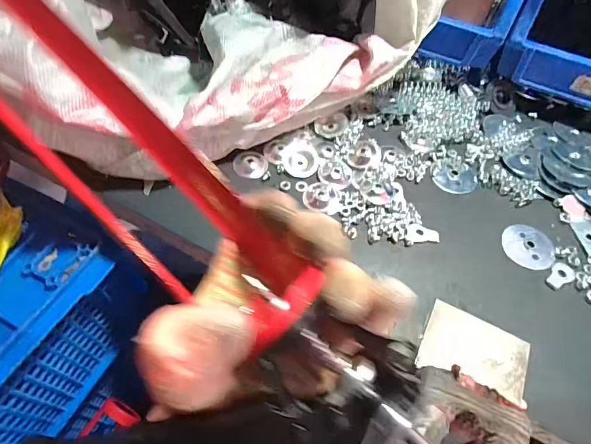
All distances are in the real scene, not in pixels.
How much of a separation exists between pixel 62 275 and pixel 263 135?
24.9cm

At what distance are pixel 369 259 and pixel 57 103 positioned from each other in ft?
0.915

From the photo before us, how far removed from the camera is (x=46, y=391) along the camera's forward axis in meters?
0.417

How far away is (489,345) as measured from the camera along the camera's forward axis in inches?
11.81

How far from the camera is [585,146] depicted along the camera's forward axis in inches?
17.26

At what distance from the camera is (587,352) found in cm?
31.1

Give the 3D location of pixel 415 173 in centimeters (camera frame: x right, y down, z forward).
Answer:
(12.1, -4.8, 39.8)

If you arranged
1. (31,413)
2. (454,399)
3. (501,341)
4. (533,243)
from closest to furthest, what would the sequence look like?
(454,399)
(501,341)
(533,243)
(31,413)

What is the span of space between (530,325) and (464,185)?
14.4cm

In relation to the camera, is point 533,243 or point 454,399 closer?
point 454,399

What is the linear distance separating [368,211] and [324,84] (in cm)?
12.8

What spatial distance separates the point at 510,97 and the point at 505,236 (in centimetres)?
19.7

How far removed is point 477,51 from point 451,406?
1.217ft

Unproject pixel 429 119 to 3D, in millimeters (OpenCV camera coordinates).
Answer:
(148, -113, 440)

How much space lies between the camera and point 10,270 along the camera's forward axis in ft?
1.314

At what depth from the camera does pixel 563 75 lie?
42.1 cm

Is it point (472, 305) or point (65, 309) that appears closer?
point (472, 305)

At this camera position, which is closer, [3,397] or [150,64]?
[3,397]

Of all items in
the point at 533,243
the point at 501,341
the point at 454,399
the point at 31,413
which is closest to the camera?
the point at 454,399

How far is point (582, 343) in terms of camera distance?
0.314m

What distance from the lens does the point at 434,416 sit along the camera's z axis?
0.241 metres

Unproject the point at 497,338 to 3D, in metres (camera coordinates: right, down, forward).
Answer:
(0.155, 0.090, 0.304)

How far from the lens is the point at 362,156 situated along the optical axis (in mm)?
403
